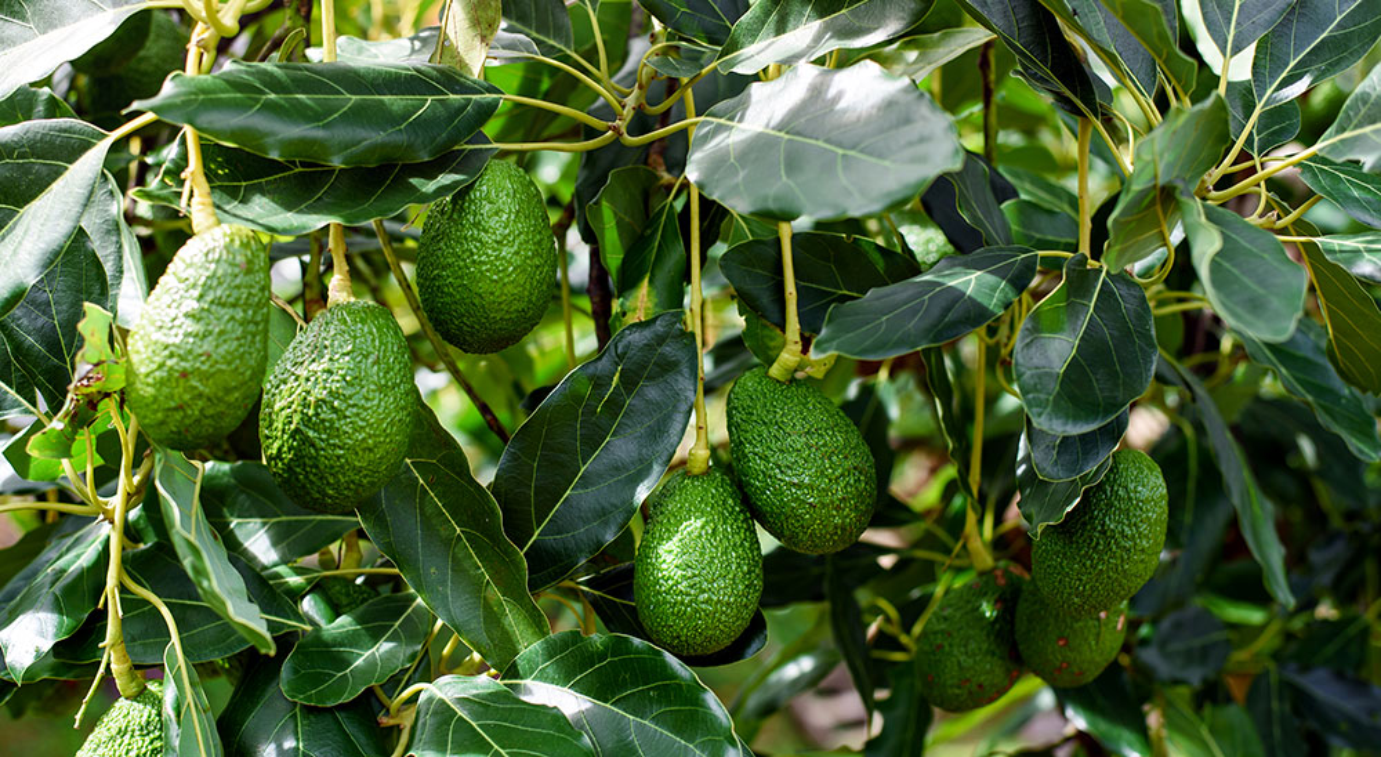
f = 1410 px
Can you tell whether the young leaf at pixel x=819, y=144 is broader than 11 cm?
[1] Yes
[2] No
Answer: 2
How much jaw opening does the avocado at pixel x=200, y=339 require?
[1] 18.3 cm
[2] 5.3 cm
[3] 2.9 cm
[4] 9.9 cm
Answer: 2
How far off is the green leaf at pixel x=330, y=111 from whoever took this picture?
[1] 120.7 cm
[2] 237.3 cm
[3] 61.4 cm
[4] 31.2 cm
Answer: 3
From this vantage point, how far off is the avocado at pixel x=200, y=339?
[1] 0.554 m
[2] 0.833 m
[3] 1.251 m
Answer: 1
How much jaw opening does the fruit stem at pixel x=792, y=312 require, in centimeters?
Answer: 0.6 cm
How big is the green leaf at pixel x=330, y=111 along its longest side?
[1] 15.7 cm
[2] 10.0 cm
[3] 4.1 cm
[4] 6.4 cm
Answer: 1
